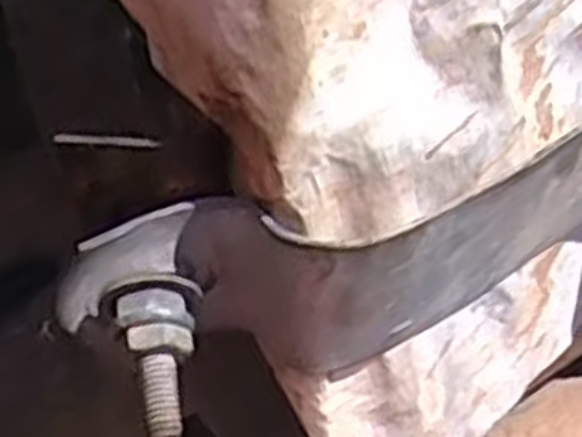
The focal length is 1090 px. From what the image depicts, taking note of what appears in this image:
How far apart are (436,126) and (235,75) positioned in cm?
3.2

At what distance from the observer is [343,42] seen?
15.3 centimetres

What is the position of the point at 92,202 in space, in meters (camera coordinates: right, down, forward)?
(-0.030, -0.002, 0.170)

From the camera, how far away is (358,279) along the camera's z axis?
16.6 centimetres

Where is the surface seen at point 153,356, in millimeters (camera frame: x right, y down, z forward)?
(-20, 21, 163)

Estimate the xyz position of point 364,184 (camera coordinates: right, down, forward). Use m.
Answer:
(0.011, -0.005, 0.165)

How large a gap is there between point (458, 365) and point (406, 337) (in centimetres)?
2.1

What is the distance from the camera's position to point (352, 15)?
0.152 metres

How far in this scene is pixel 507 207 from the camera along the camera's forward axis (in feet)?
0.571

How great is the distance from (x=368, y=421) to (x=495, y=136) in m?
0.058

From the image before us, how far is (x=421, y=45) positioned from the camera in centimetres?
16.0

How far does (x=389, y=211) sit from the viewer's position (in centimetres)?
16.9

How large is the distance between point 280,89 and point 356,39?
0.013m

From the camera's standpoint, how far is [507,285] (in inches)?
7.87

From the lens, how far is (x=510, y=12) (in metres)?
0.162

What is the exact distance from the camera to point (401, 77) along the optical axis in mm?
160
